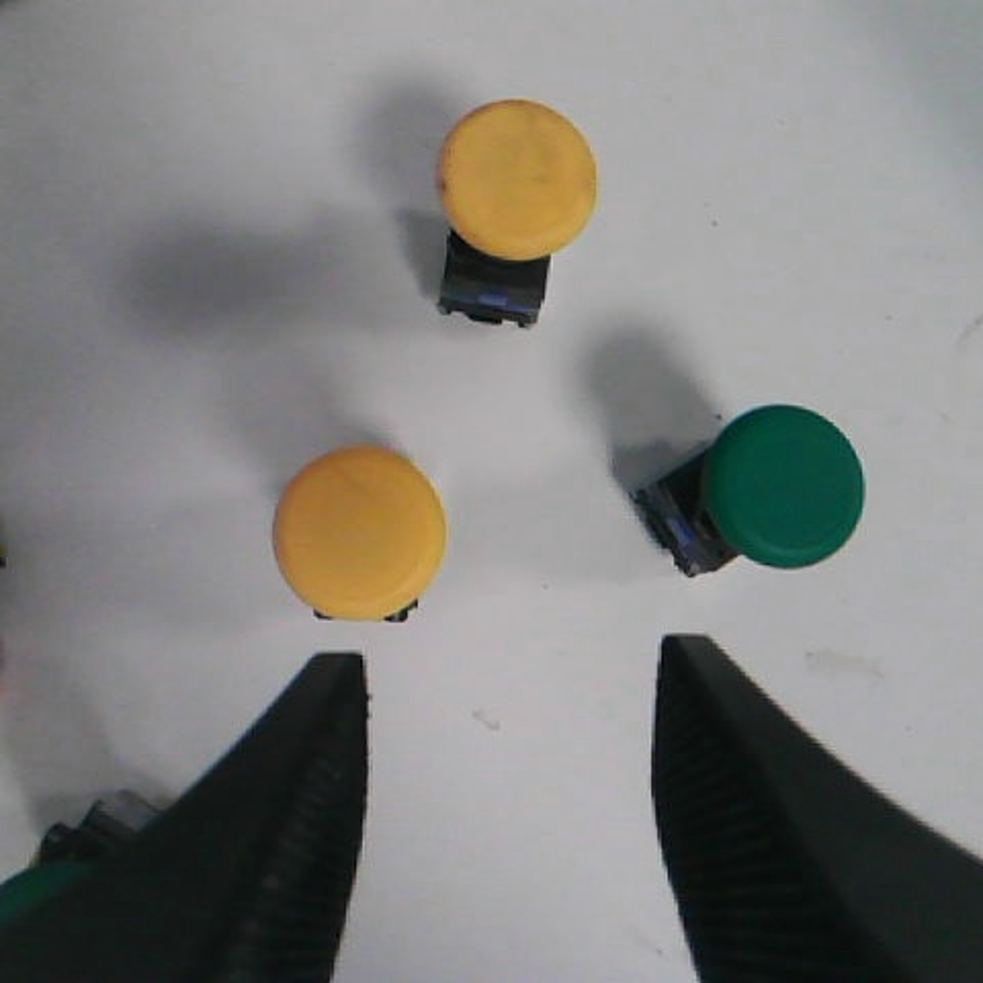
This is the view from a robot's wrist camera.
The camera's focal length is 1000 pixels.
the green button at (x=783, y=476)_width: 3.8cm.
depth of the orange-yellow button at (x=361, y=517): 23.1cm.
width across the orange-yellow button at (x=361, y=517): 3.8cm.
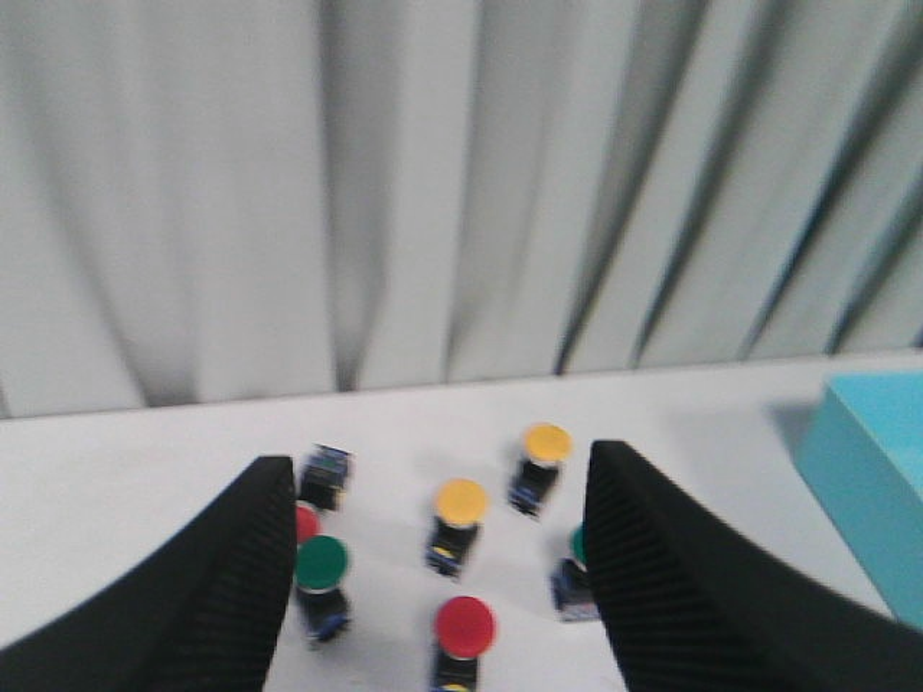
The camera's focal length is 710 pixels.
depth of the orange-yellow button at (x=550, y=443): 55.2cm.
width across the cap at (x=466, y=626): 3.7cm.
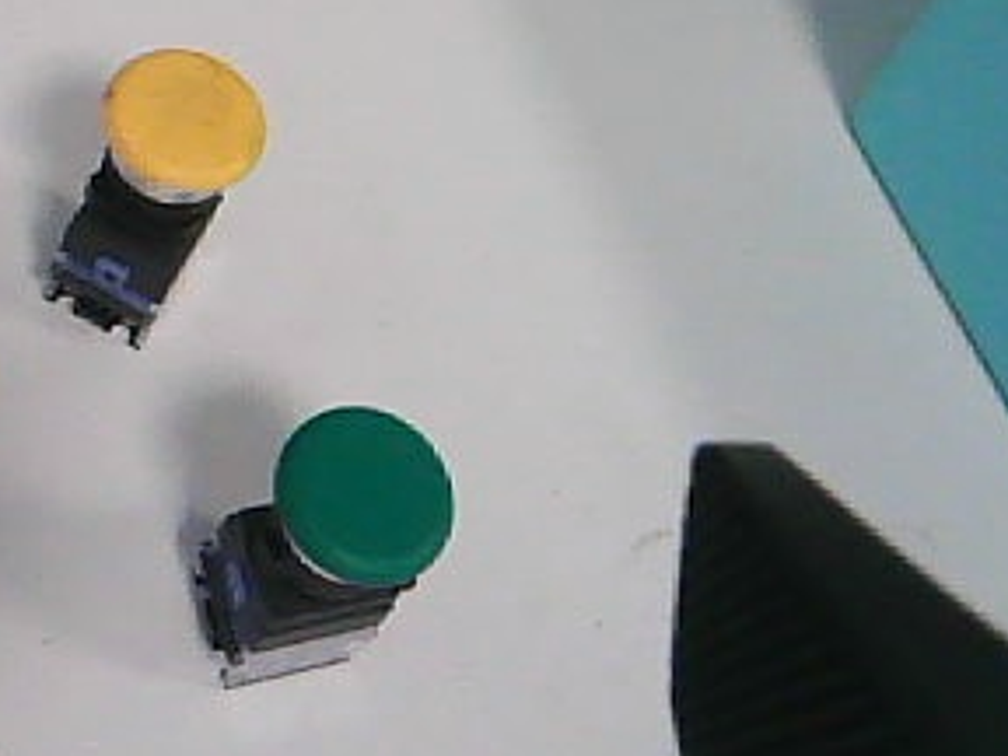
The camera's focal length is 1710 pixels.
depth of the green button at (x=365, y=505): 34.4cm.
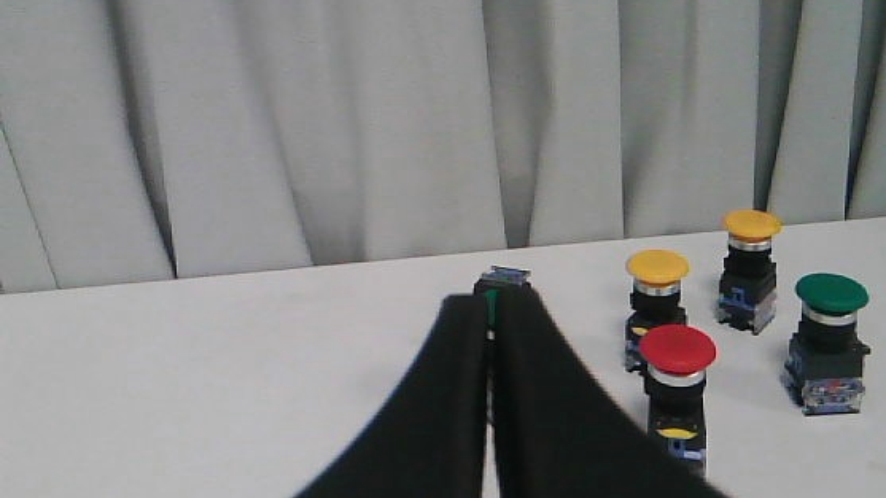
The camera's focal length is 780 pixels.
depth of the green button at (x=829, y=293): 43.6cm.
